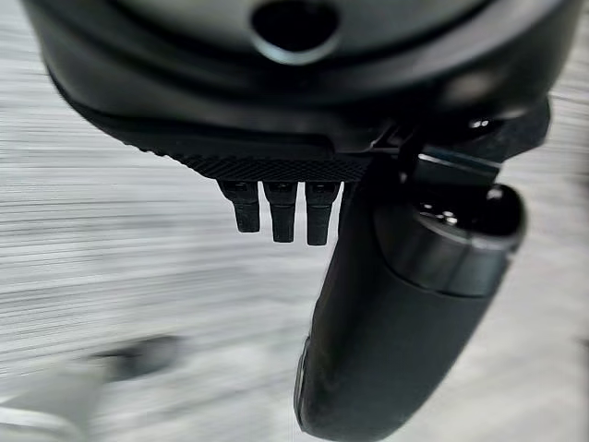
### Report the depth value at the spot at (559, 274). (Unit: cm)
85.7 cm.

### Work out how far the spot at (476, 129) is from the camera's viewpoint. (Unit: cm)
5.3 cm.

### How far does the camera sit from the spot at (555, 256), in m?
0.853 m.

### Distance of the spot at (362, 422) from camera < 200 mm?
Yes.

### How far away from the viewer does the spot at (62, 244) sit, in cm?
48.0 cm.

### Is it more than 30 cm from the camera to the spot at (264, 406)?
Yes.

